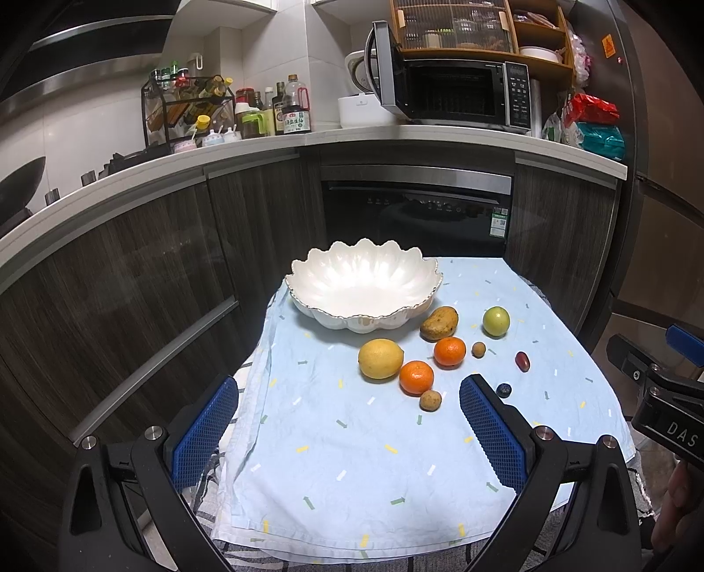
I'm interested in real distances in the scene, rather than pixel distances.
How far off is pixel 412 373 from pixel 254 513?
249 mm

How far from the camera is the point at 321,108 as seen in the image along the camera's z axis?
82.7cm

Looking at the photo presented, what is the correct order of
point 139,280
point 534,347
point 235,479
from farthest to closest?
point 139,280
point 534,347
point 235,479

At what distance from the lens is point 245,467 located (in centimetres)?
24.8

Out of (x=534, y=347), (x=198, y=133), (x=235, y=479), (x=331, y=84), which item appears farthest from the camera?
(x=331, y=84)

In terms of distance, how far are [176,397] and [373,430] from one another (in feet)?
1.723

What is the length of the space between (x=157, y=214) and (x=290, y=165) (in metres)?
0.448

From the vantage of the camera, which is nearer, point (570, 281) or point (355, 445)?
point (355, 445)

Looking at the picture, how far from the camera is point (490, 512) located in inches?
7.06

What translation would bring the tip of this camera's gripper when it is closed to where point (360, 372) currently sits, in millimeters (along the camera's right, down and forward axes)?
(17, 67, 243)

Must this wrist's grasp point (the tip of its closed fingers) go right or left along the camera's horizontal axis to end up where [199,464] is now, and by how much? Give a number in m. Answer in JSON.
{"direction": "left", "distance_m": 0.049}

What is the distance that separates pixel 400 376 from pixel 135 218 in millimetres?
540

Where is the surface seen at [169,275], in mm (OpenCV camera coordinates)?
(-383, -53, 486)

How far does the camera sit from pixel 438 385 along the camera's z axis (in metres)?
0.339

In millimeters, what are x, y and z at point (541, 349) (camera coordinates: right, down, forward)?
(319, 81, 357)

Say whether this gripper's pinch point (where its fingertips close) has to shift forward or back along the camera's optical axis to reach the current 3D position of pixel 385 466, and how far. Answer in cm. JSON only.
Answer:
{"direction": "forward", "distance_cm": 11.9}

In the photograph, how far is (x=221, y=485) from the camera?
8.72 inches

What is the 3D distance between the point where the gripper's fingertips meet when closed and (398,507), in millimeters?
192

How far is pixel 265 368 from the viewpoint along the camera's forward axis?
0.380 meters

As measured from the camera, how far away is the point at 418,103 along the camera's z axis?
0.733 meters

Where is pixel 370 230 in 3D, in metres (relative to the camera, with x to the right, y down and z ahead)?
(0.070, -0.222, 0.840)

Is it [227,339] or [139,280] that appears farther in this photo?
[227,339]

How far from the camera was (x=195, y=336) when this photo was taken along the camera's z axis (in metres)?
0.580

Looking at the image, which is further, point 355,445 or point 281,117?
point 281,117

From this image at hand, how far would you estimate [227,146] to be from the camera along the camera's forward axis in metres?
0.506

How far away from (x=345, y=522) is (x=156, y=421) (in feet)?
1.785

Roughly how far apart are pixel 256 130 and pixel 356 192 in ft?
1.482
